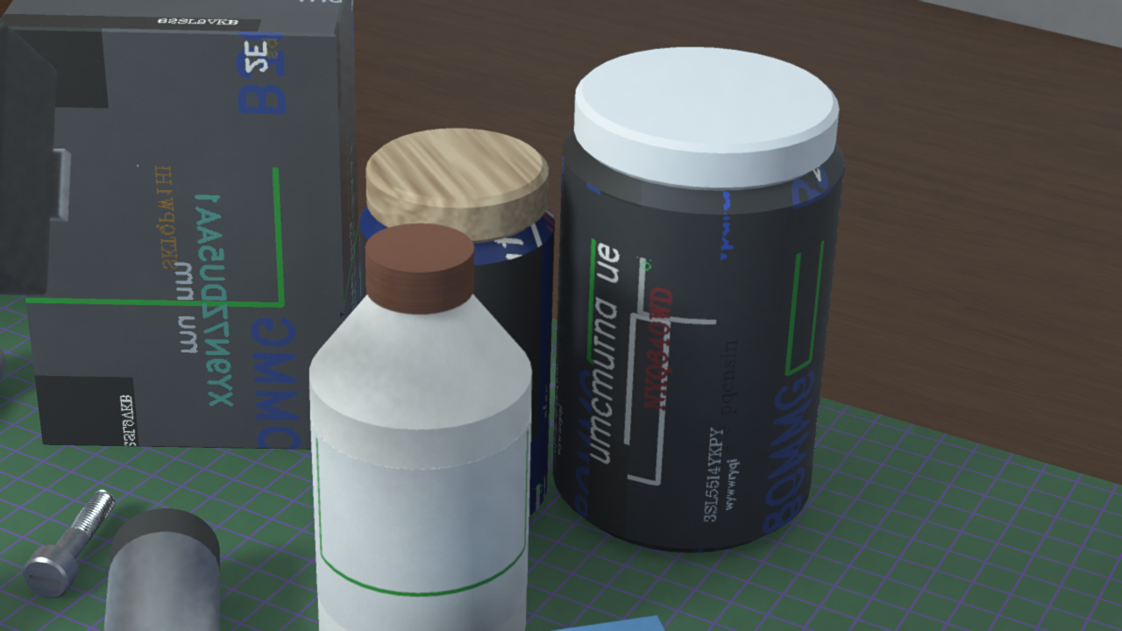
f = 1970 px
> Tell me how far into the scene the bottle at (421, 449) sits, measured from the camera. I need it in mm.
around 539 millimetres
> What's the z-distance of the bolt at (60, 557) from the camera, in mm?
around 608 millimetres
> I want to know how far the jar at (694, 294) is from the camera. I need it in mm.
around 590 millimetres
> distance from camera to the spot at (723, 243), in mm?
around 581 millimetres
> Distance of the spot at (152, 141) from the lens, in mm?
around 632 millimetres
> Hey, which is nearer the camera, the spot at (135, 105) or the spot at (1075, 422)?
the spot at (135, 105)
> Roughly how far is the jar at (694, 294) from the bottle at (421, 449) in the actual scene, in mm?
around 102 millimetres
> distance from camera to the spot at (574, 172), in mm?
around 599 millimetres
